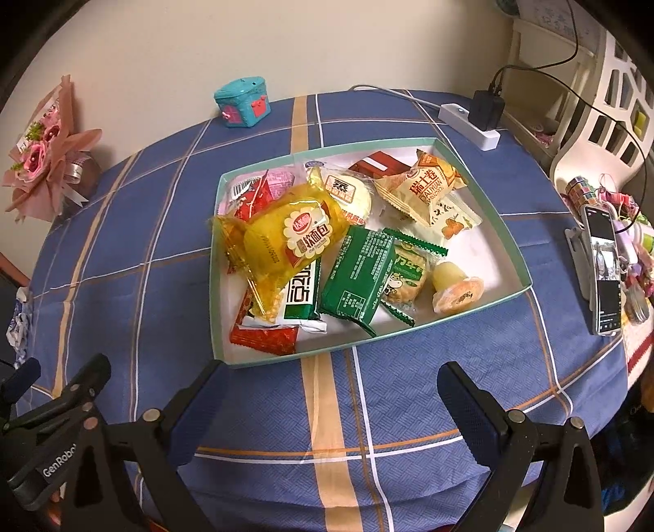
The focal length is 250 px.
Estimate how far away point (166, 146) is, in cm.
40.4
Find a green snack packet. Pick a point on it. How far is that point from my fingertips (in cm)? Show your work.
Where the fingertips would meet: at (333, 356), depth ≈ 12.9 cm
Green snack packet: at (355, 285), depth ≈ 18.2 cm
Ahead = object depth - fingertip depth = 18.2 - 12.9 = 5.3 cm
Right of the fingertips ≈ 1.6 cm
Down from the fingertips ≈ -3.8 cm
Total distance = √(ahead² + right² + down²) = √(5.3² + 1.6² + (-3.8)²) = 6.7 cm
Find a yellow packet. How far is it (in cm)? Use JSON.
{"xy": [287, 235], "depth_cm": 16.2}
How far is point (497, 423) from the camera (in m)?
0.06
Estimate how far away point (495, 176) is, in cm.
28.5
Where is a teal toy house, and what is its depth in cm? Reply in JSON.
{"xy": [241, 100], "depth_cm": 32.4}
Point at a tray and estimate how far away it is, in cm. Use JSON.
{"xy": [487, 250], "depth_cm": 23.2}
